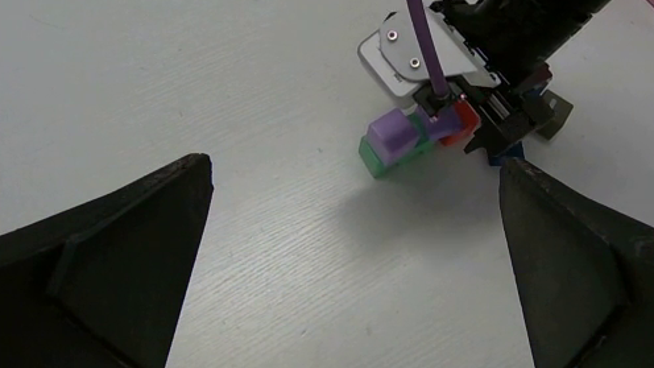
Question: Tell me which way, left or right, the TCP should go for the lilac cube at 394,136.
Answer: right

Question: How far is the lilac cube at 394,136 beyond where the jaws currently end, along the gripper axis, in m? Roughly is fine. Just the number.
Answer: 0.16

